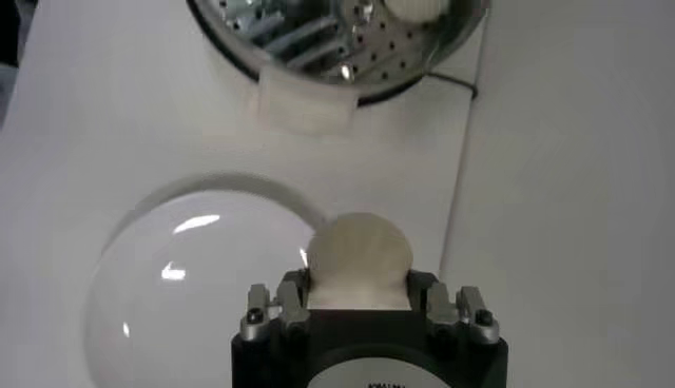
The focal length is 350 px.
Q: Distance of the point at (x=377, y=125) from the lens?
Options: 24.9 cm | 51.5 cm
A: 51.5 cm
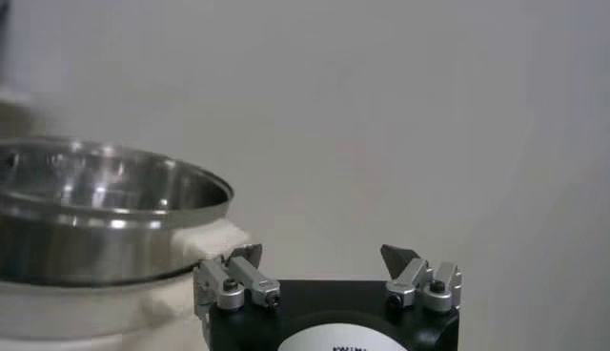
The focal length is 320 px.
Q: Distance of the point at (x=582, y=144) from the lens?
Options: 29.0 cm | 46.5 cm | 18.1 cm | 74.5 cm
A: 46.5 cm
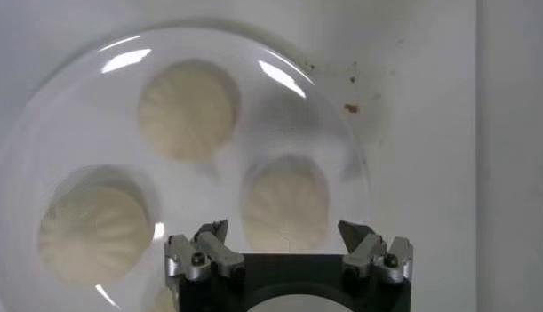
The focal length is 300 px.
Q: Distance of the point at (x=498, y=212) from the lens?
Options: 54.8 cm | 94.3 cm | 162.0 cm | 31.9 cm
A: 31.9 cm
